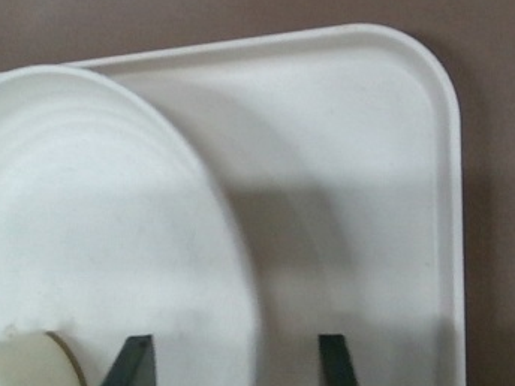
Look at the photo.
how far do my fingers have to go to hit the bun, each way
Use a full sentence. In gripper coordinates, the offset from the fingertips to the bun is 7.8 cm left, 2.4 cm down and 3.4 cm forward.
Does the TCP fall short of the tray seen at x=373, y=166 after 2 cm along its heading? Yep.
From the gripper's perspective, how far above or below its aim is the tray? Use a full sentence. Seen from the wrist camera, the tray sits off the gripper axis vertically, at 5.2 cm up.
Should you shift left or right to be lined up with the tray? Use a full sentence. To reach the tray, the hand has to go right.
